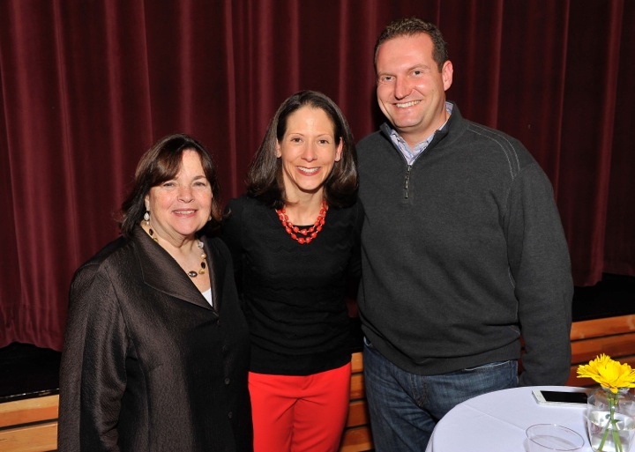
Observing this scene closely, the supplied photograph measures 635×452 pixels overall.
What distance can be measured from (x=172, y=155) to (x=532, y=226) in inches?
38.8

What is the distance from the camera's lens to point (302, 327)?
5.87 ft

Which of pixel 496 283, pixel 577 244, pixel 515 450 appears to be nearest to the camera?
pixel 515 450

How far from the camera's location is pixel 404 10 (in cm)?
285

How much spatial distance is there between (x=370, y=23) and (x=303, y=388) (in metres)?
1.77

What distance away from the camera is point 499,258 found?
167 cm

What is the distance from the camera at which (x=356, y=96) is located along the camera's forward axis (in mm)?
2828

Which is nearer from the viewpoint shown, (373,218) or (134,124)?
(373,218)

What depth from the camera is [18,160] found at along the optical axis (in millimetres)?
2361

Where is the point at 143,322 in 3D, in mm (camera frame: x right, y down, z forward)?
(-424, 236, 1417)

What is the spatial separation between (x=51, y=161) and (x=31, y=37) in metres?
0.49

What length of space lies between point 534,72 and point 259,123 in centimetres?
160

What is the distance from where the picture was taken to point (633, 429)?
50.2 inches

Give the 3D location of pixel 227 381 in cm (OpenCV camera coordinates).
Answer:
(-24, 43, 159)

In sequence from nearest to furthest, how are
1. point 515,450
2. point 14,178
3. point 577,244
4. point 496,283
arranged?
1. point 515,450
2. point 496,283
3. point 14,178
4. point 577,244

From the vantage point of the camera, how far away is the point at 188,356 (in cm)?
148

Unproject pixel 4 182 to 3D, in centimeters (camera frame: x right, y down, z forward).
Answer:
(-128, -18, 238)

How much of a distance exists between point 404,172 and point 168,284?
778mm

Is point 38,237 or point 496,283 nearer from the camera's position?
point 496,283

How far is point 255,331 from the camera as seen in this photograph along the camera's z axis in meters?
1.82

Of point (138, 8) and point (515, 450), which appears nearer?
point (515, 450)

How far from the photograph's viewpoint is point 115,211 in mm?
2488

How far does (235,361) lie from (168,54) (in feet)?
4.80
